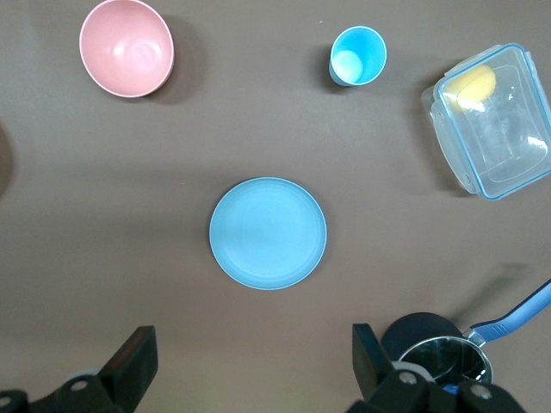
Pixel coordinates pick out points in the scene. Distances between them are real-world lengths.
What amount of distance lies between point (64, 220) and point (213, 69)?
373mm

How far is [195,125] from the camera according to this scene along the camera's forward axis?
21.96 inches

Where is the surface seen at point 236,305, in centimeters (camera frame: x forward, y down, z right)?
(62.0, 18.1, -7.7)

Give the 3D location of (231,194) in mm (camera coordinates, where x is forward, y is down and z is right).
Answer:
(568, -24, -79)

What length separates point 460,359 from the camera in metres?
0.59

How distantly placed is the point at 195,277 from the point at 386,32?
0.53m

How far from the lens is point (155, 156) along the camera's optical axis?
1.859 ft

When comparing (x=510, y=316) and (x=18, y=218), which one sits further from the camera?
(x=18, y=218)

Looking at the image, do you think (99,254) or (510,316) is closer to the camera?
(510,316)

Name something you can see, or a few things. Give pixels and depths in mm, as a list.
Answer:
- light blue plate (268, 233): 591 mm

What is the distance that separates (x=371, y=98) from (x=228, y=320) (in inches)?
18.56

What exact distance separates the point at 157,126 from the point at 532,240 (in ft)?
2.27

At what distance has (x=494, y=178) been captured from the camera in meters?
0.53

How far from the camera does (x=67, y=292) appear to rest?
61.3cm

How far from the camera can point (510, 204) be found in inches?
22.98

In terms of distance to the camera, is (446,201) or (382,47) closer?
(382,47)

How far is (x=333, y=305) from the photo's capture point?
622 millimetres

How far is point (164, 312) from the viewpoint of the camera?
62.2 centimetres
